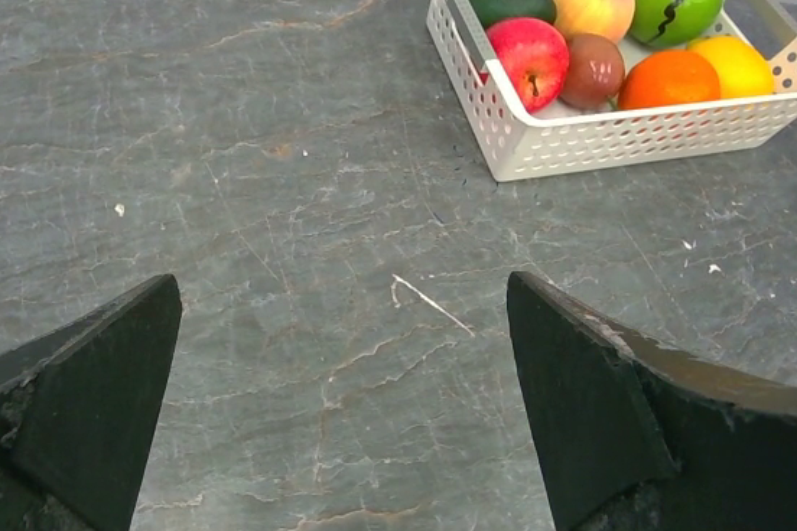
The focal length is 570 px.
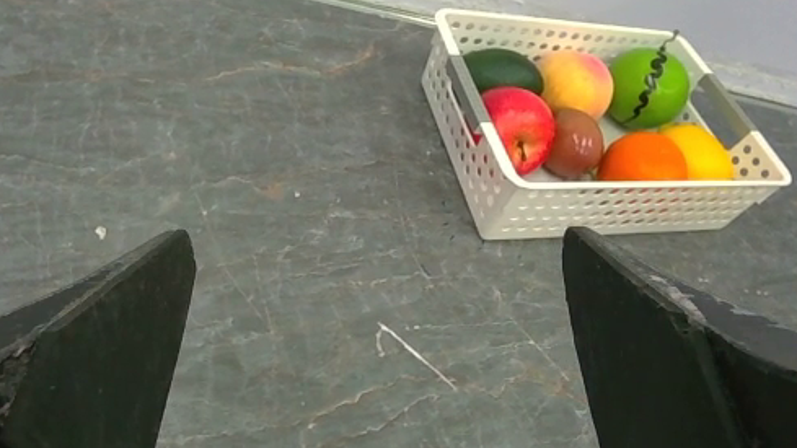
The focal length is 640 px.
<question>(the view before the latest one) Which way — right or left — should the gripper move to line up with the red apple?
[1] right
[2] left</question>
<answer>1</answer>
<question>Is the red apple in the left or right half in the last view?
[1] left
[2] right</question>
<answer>2</answer>
